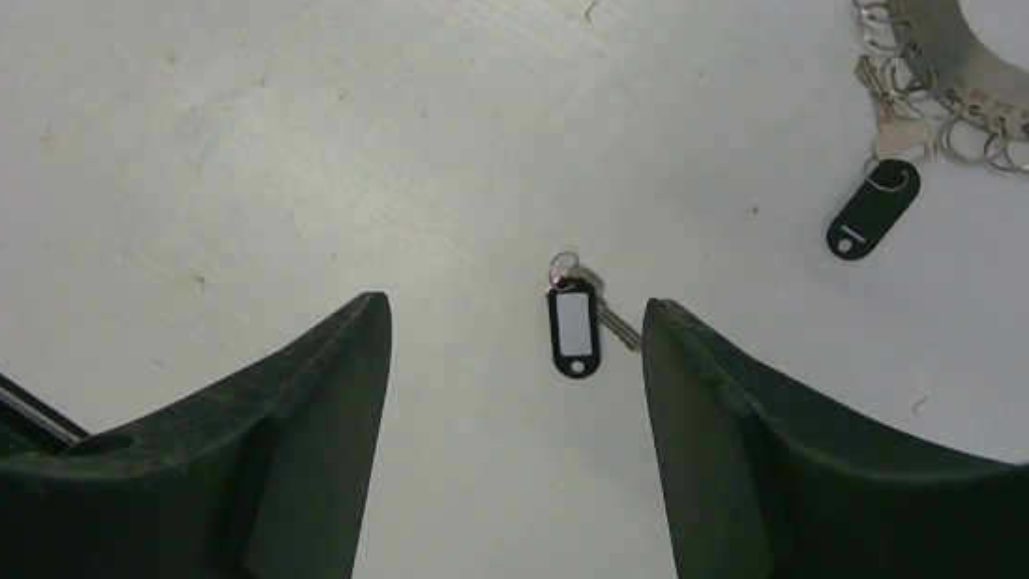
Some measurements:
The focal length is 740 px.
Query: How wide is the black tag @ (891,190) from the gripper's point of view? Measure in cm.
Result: 2.0 cm.
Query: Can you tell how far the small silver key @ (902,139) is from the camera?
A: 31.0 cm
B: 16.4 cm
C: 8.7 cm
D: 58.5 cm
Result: A: 31.0 cm
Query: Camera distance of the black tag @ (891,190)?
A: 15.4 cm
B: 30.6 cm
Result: B: 30.6 cm
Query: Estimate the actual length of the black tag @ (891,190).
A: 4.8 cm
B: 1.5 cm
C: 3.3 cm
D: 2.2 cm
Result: A: 4.8 cm
